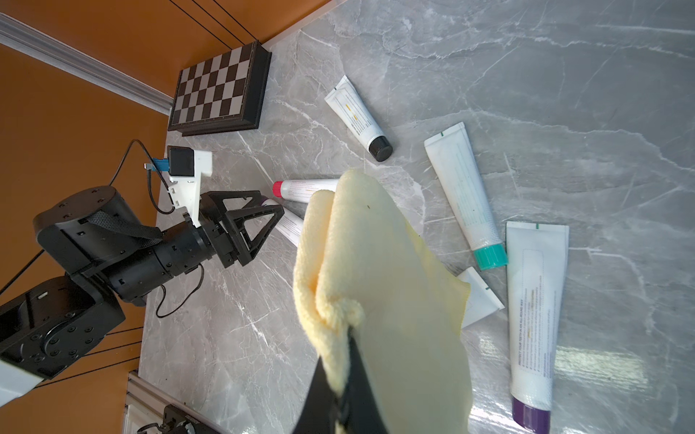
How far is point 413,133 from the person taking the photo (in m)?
0.33

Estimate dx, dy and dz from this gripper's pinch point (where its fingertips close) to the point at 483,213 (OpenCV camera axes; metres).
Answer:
(0.151, -0.048, 0.161)

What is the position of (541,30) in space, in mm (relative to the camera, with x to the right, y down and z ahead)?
(226, -190, 272)

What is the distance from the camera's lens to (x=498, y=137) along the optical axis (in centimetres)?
28.0

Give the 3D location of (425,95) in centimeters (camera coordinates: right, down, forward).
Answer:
(11.7, -14.8, 33.2)

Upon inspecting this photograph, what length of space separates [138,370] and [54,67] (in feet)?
2.39

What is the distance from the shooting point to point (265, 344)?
1.368 ft

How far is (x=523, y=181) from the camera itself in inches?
10.29

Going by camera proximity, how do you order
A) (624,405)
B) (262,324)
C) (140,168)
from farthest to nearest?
(140,168) → (262,324) → (624,405)

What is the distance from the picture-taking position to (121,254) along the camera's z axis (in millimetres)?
266

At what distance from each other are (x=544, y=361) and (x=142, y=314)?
0.86m

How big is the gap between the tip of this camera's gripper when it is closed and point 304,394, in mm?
342

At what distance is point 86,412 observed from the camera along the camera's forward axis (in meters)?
0.59

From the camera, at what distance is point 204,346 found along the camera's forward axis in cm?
50.2

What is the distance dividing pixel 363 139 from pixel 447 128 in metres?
0.11

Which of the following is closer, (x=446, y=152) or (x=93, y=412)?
(x=446, y=152)

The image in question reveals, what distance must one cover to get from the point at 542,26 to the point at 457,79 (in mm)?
93

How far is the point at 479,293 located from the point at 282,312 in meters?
0.30

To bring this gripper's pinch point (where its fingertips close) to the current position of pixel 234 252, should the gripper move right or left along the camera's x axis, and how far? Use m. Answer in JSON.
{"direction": "left", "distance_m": 0.143}

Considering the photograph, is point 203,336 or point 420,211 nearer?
point 420,211

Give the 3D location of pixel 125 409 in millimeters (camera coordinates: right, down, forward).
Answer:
(-563, 485, 638)

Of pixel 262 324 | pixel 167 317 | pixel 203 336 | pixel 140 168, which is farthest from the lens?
pixel 140 168

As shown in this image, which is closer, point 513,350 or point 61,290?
point 513,350

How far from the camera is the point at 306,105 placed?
0.45 meters

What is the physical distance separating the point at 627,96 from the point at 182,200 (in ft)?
1.59

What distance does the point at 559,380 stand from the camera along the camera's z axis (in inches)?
8.91

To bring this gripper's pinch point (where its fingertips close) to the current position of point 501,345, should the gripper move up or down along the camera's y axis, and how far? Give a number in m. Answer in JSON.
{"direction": "down", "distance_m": 0.078}
